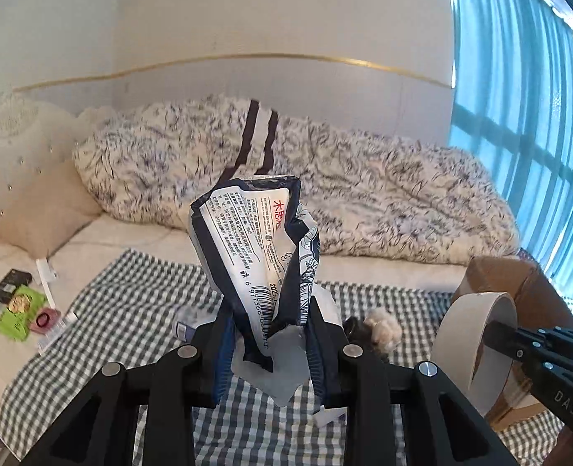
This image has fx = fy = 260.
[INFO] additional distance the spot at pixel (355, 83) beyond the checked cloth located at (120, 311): 28.3 inches.
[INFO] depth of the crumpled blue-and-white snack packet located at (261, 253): 4.9 inches.
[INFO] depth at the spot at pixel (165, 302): 17.3 inches.
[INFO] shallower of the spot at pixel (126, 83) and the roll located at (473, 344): The roll located at (473, 344).
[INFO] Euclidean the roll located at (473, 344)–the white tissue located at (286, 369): 3.6 inches.
